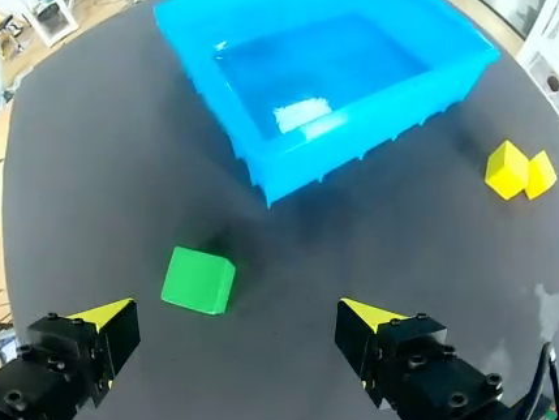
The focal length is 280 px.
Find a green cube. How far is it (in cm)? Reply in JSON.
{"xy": [197, 279], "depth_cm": 13.2}
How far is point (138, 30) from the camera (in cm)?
26.7
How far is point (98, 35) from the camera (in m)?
0.285
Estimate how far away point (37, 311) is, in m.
0.167
